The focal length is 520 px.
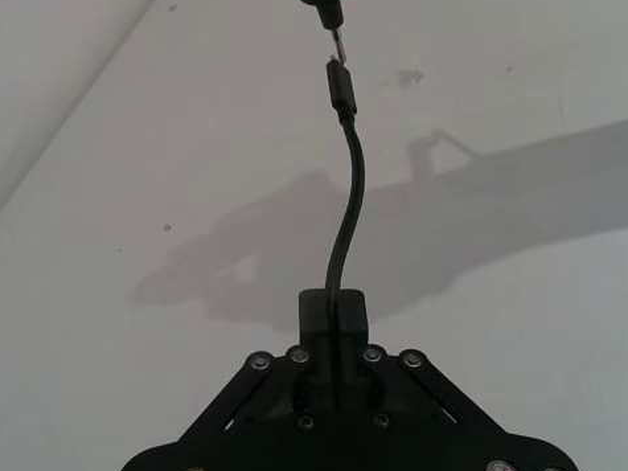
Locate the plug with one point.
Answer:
(341, 85)

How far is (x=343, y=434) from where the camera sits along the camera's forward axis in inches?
4.36

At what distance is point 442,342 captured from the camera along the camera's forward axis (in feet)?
0.823

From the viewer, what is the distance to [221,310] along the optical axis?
0.316 metres

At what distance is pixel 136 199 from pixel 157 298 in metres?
0.102

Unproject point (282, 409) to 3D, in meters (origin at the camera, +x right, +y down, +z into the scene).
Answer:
(-0.008, 0.045, 0.133)

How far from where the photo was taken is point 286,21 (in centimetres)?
49.0

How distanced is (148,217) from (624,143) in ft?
1.021

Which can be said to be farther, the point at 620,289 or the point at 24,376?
the point at 24,376

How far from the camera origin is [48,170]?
461 mm

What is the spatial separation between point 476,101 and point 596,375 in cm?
18.4

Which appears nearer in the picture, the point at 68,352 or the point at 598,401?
the point at 598,401

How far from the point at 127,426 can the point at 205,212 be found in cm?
15.3

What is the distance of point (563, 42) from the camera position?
13.31 inches

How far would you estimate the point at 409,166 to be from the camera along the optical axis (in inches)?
12.64

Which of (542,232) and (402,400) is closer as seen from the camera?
(402,400)

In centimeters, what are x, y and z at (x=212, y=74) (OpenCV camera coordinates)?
(-9.2, -14.4, 47.8)

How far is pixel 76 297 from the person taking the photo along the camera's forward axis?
359 mm
